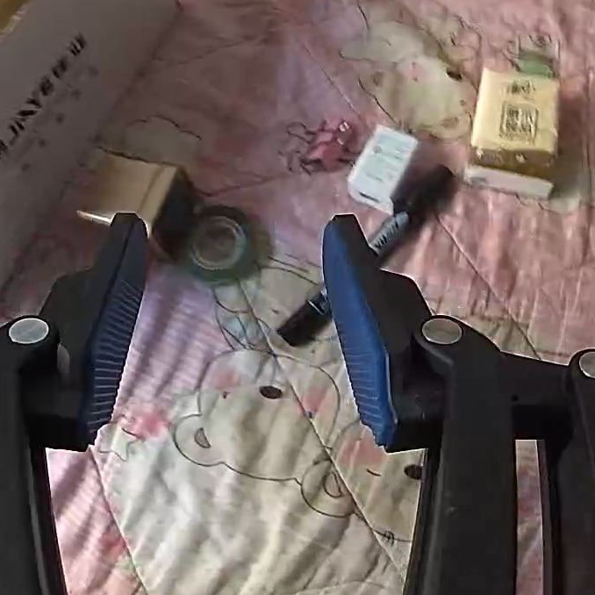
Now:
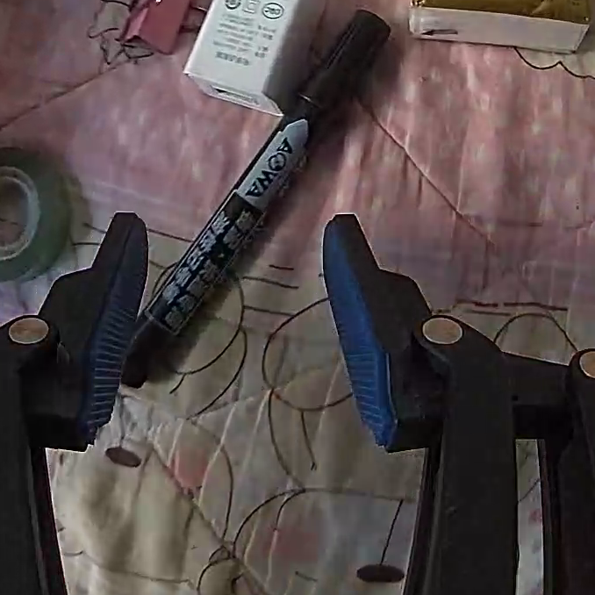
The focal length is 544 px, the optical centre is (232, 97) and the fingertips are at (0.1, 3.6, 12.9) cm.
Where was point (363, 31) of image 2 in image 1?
[440, 174]
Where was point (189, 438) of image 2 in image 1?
[317, 379]
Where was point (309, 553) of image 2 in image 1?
[377, 456]
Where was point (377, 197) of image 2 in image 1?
[436, 258]
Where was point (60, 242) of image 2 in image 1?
[250, 265]
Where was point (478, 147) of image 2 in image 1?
[489, 240]
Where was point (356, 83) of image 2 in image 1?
[432, 200]
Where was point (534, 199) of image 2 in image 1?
[516, 269]
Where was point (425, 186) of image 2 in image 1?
[460, 255]
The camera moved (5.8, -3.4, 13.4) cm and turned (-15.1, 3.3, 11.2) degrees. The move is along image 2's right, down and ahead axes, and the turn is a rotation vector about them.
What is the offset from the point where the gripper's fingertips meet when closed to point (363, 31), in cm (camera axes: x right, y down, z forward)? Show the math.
Same point in image 1: (440, 174)
Lens distortion: too large to triangulate
Depth by eye ~ 15.1 cm
Right of the camera = (x - centre x) * depth / focal length = (363 - 232) * 15.1 / 544 = 3.6 cm
Down from the camera = (y - centre y) * depth / focal length = (31 - 97) * 15.1 / 544 = -1.8 cm
From the fingertips = (right, down, depth) - fingertips = (3.6, -1.8, 15.1) - (0.1, 3.6, 12.9) = (3.5, -5.4, 2.2) cm
Between the fingers? no
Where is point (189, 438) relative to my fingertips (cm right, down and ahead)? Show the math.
Same point in image 1: (317, 379)
Lens distortion: large, but it mostly cancels out here
Corrected for the turn = (317, 379) rotated by (15.1, -3.3, -11.2) degrees = (314, 199)
Shift in y = 199 - 438 = -239 px
Pixels from centre = 199 - 97 = 102 px
Depth = (focal length * move down - pixels from centre * move ahead) / shift = (544 * (-3.4) - 102 * 13.4) / (-239) = (-1849.6 - 1366.8) / (-239) = -3216.4 / (-239) = 13.5 cm
Right of the camera ~ -1.2 cm
Down from the camera ~ 9.9 cm
From the fingertips = (right, down, depth) - fingertips = (-1.2, 9.9, 13.5) - (0.1, 3.6, 12.9) = (-1.3, 6.3, 0.6) cm
Between the fingers? no
